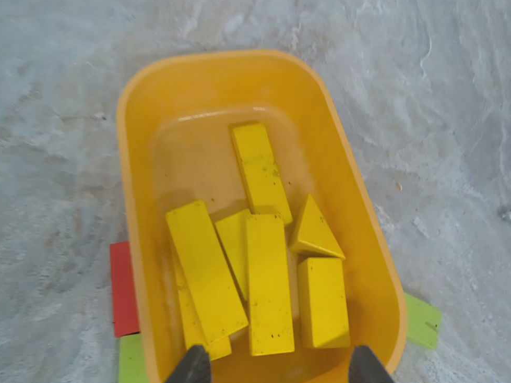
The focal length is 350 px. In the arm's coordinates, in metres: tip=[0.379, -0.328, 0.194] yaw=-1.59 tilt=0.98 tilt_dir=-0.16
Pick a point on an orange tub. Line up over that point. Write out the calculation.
Orange tub: pixel (191, 95)
Going straight down, the gripper lands at: (228, 359)
Gap right in the image ≈ -0.046 m
Gap up in the image ≈ 0.181 m
Image right, in the arm's axes = (cos(yaw), sin(yaw)) = (cos(-1.59), sin(-1.59)) = (-0.019, -1.000)
Image up, in the arm's axes = (-sin(yaw), cos(yaw)) = (1.000, -0.019)
Move = gap right × image right + gap up × image up = -0.046 × (-0.019, -1.000) + 0.181 × (1.000, -0.019) = (0.182, 0.043) m
New position = tip + move = (0.379, -0.328) + (0.182, 0.043) = (0.561, -0.285) m
Distance to move = √(0.182² + 0.043²) = 0.187 m
Lined up before the move (within 0.02 m)? 0.187 ≥ 0.02, so no
